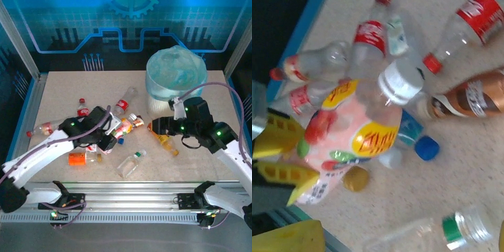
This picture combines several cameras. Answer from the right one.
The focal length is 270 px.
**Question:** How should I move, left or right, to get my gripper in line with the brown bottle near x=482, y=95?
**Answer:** I'm going with right.

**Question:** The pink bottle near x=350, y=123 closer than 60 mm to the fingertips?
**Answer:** no

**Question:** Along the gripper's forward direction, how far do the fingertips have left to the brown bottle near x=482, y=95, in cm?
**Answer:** Roughly 24.8 cm.

